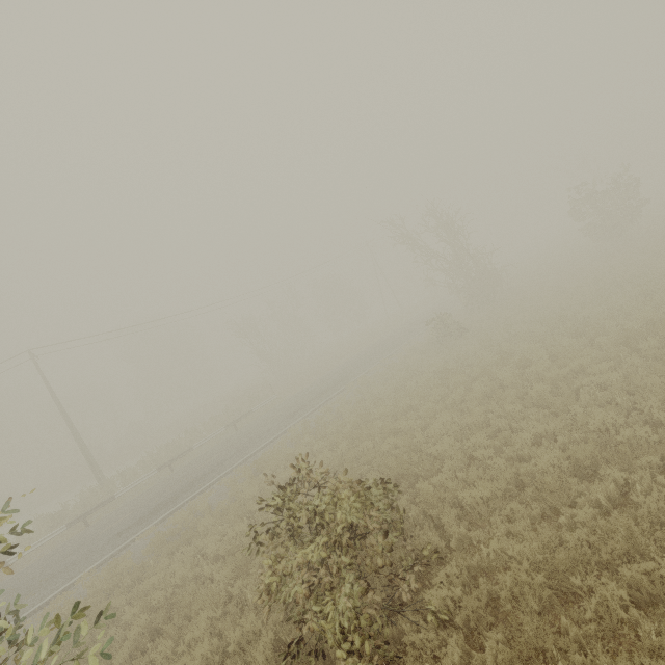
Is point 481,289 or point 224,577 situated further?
point 481,289

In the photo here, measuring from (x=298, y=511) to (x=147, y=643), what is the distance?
6.87 metres

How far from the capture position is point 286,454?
1414 centimetres

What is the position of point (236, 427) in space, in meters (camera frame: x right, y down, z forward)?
(-7.38, 7.30, 25.53)

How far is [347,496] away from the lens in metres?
5.23

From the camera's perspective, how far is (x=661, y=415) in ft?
22.5

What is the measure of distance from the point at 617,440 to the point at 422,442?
199 inches

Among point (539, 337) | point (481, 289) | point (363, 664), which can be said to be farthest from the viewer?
point (481, 289)

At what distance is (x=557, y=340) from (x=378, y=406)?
789 centimetres

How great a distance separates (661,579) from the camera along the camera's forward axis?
427cm

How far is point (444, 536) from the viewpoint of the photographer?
7.02 metres

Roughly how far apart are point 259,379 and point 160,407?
19183 mm

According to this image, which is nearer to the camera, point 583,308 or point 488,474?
point 488,474

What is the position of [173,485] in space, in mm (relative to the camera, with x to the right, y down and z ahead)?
(-8837, 8491, 18422)

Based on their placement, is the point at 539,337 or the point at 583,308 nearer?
the point at 539,337

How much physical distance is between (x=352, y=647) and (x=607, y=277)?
21.6m

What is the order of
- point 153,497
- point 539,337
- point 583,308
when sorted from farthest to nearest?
point 153,497, point 583,308, point 539,337

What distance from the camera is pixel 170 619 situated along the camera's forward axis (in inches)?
335

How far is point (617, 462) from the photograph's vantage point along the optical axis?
6.26 metres

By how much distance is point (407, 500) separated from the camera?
27.8 ft
